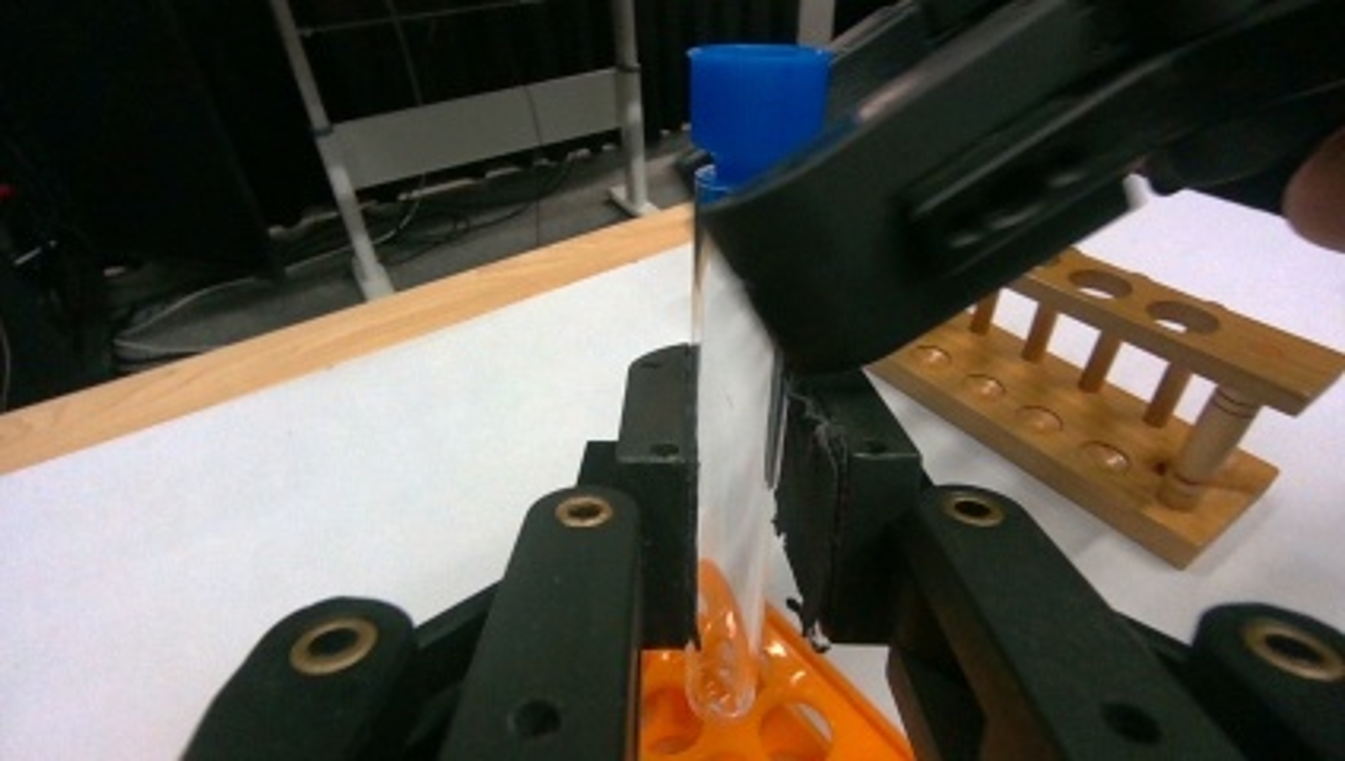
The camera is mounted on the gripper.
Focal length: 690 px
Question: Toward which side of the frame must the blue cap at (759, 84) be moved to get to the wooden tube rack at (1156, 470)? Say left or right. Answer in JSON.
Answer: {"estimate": "right"}

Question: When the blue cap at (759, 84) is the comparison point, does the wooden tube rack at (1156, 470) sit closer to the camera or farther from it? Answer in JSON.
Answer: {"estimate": "farther"}

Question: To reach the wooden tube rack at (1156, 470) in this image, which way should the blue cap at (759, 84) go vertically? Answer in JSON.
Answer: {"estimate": "down"}

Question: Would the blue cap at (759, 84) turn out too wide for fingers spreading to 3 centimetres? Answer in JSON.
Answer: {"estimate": false}

